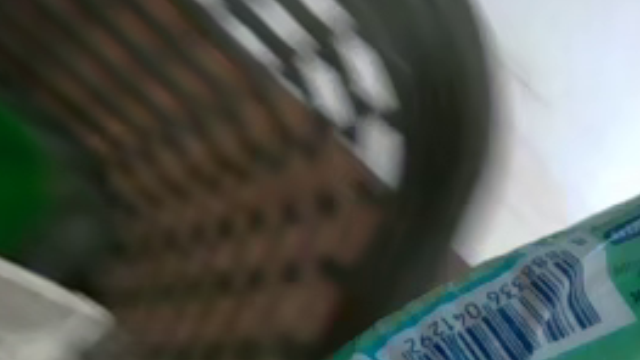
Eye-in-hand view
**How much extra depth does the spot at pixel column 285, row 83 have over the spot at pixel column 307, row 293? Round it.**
2 inches

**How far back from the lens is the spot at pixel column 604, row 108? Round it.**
20 inches

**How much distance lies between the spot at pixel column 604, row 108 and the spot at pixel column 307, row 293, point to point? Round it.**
11 inches

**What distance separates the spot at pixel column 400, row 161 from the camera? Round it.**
12 inches

